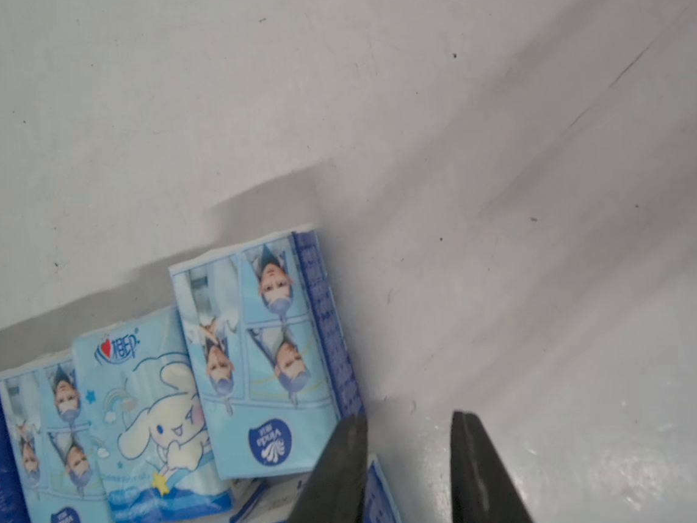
1. To switch this shot from landscape to portrait, suppose you rotate it a quarter turn to the left, counterclockwise. Would the light-blue packet at x=157, y=469 then sit above or below the blue packet at x=263, y=334?
below
2. Answer false or true: the light-blue packet at x=157, y=469 is to the left of the blue packet at x=263, y=334.
true
